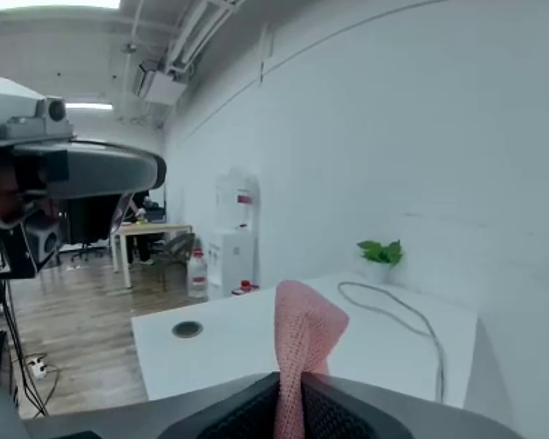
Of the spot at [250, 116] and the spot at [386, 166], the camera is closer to the spot at [386, 166].
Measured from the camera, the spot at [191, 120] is 3356 millimetres away.
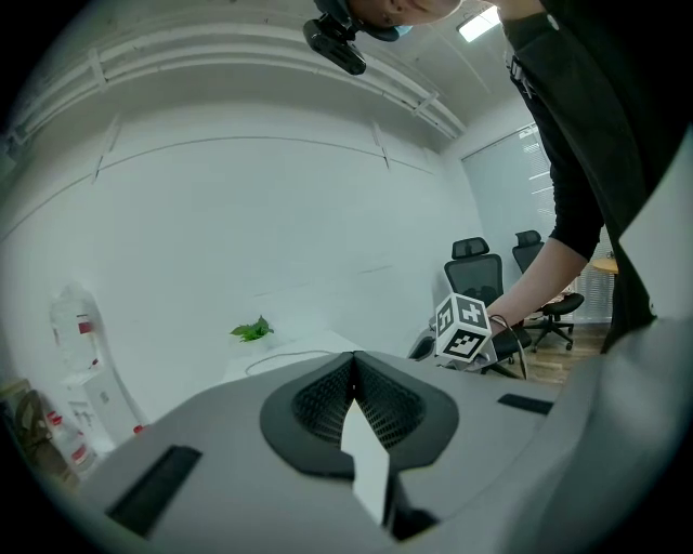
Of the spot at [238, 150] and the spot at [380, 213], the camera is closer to the spot at [238, 150].
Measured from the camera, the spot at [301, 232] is 994 millimetres away.
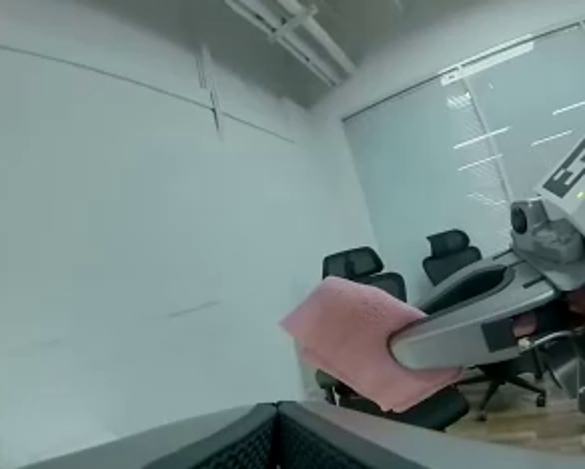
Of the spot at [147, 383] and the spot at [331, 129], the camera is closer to the spot at [147, 383].
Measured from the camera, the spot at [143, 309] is 1011 millimetres away.
